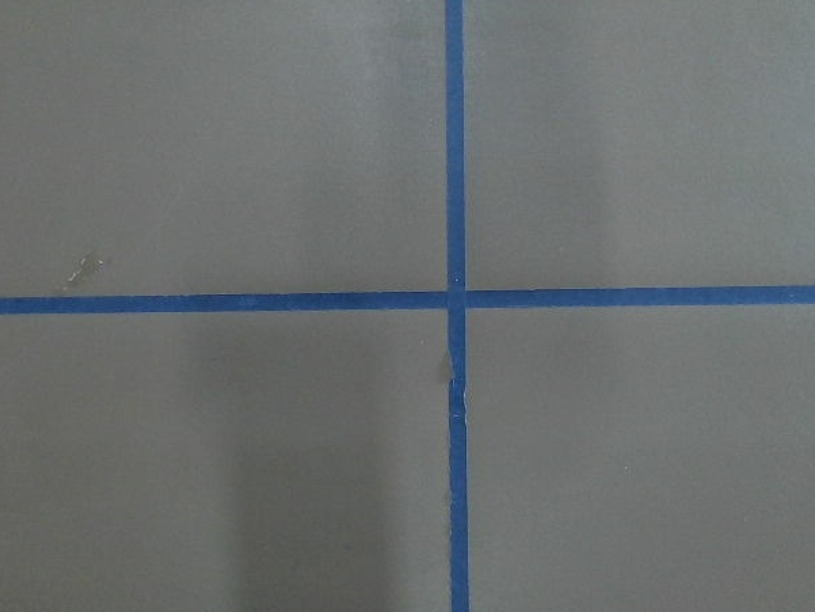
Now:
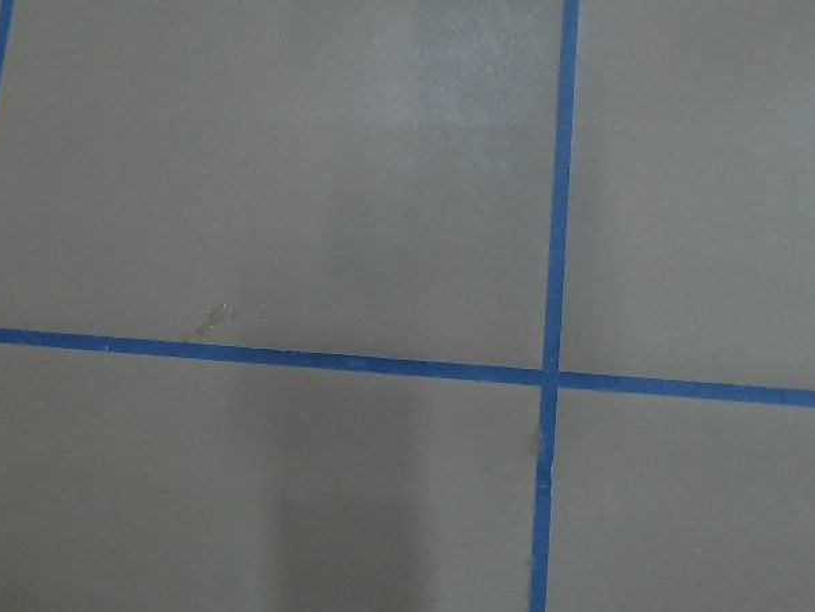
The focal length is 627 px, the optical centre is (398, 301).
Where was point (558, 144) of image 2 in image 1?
[448, 39]
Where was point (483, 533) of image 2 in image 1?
[397, 471]
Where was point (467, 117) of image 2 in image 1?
[346, 17]
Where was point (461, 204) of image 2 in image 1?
[347, 116]
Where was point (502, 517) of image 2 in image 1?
[415, 452]
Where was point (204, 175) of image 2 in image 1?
[61, 110]
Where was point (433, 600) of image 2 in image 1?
[349, 546]
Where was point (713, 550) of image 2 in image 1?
[642, 466]
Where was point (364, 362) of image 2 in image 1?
[254, 301]
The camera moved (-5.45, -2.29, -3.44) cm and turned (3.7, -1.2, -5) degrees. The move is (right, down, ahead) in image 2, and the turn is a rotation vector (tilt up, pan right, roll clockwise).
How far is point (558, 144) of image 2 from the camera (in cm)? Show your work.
Same point in image 1: (448, 39)
Lens distortion: small
With the camera's turn undone = (448, 39) rotated by (-3.7, 1.2, 5) degrees = (480, 91)
Disparity in x = 480 - 558 = -78 px
Pixels from centre = 480 - 398 = 82 px
Depth = (focal length · move right - pixels from centre · move ahead) / disparity = (627 · (-5.45) - 82 · (-3.44)) / (-78) = (-3417.15 - (-282.08)) / (-78) = -3135.07 / (-78) = 40.2 cm
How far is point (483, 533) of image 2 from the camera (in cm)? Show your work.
Same point in image 1: (397, 471)
Lens distortion: small
With the camera's turn undone = (397, 471) rotated by (-3.7, 1.2, 5) degrees = (393, 515)
Disparity in x = 393 - 483 = -90 px
Pixels from centre = 393 - 398 = -5 px
Depth = (focal length · move right - pixels from centre · move ahead) / disparity = (627 · (-5.45) - (-5) · (-3.44)) / (-90) = (-3417.15 - 17.2) / (-90) = -3434.35 / (-90) = 38.2 cm
